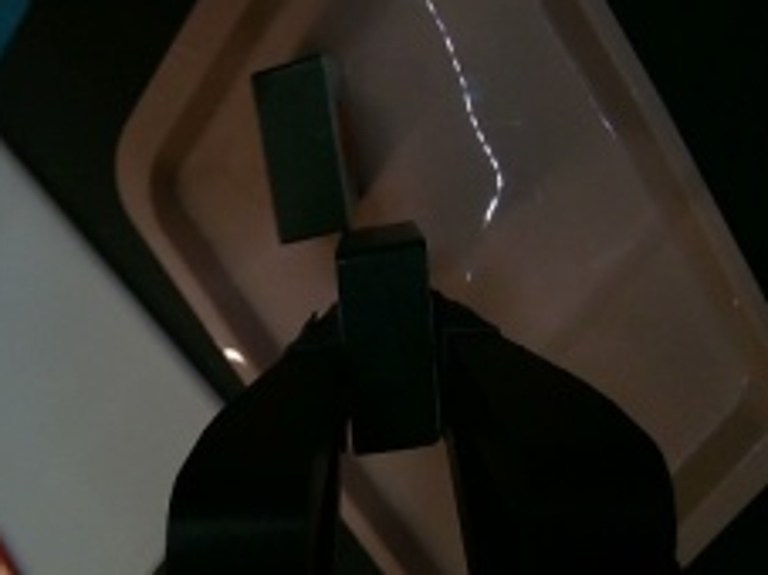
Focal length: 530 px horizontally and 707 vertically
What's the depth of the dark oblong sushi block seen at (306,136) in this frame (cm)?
The camera is 14.5 centimeters from the dark oblong sushi block seen at (306,136).
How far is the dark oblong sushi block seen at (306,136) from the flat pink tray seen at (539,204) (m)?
roughly 0.086 meters
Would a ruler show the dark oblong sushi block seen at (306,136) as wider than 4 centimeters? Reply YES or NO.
NO
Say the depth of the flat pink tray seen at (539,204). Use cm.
Roughly 18.3 centimeters from the viewpoint.
